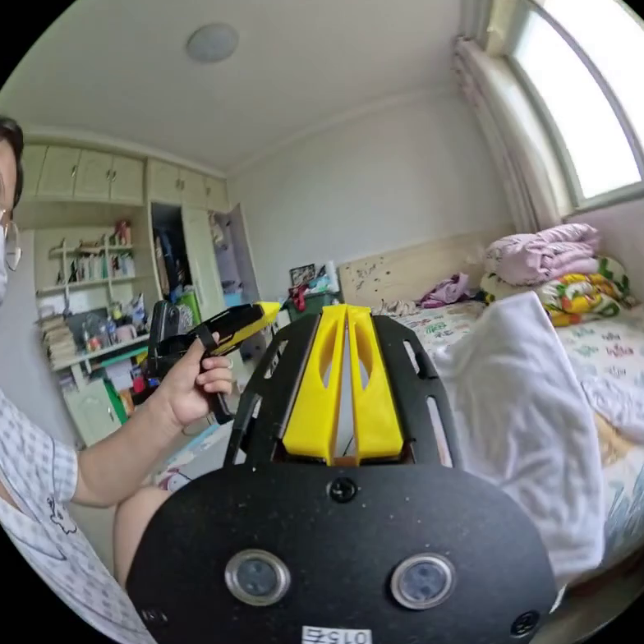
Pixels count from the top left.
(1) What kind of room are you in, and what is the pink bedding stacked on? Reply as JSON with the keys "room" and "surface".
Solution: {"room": "bedroom", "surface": "bed"}
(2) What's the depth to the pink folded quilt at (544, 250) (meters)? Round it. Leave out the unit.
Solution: 0.7
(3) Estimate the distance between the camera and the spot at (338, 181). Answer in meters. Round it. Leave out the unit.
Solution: 2.3
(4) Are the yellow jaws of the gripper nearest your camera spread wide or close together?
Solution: The yellow jaws are close together.
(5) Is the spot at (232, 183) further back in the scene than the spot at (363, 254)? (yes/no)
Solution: Yes
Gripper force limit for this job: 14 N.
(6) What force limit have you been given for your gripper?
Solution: 14 N
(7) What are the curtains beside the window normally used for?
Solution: Blocking light and giving privacy
